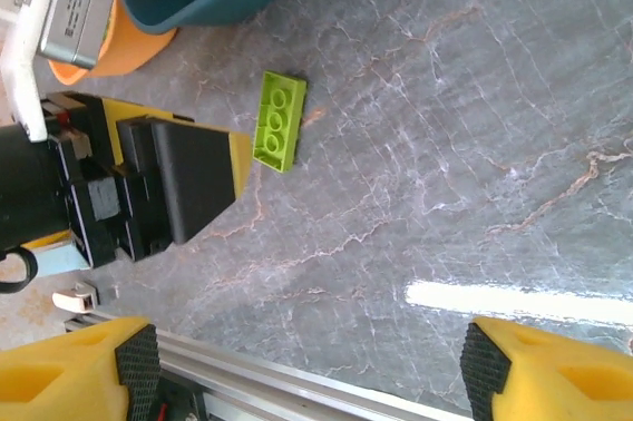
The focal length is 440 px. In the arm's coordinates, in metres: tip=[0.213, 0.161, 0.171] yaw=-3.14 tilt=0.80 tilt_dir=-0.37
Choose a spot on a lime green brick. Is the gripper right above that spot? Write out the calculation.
Lime green brick: at (284, 91)
Going straight down, the gripper lands at: (539, 201)
Offset right in the picture ≈ -0.155 m
Offset up in the picture ≈ 0.050 m
Picture right, in the arm's axes = (cos(yaw), sin(yaw)) = (cos(-3.14), sin(-3.14)) = (-1.000, -0.002)
Picture up, in the arm's axes = (-sin(yaw), cos(yaw)) = (0.002, -1.000)
Move = offset right · picture right + offset up · picture up = -0.155 · (-1.000, -0.002) + 0.050 · (0.002, -1.000) = (0.155, -0.050) m
Target = tip + move = (0.213, 0.161) + (0.155, -0.050) = (0.368, 0.111) m
Distance to move = √(0.155² + (-0.050)²) = 0.163 m
Lined up (within 0.02 m)? 0.163 ≥ 0.02, so no
